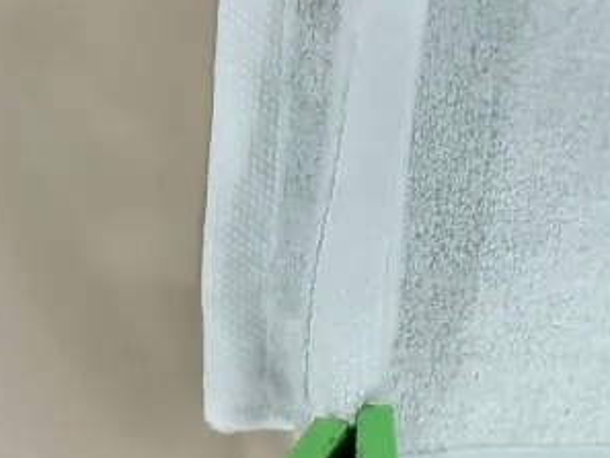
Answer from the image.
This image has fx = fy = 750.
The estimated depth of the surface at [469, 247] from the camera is 7.4 inches.
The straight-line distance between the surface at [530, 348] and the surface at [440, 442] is 1.4 inches.
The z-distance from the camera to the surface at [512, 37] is 7.0 inches.
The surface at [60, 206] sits 7.5 inches from the camera.
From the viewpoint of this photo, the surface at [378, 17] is 7.0 inches away.
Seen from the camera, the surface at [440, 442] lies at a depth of 7.7 inches.
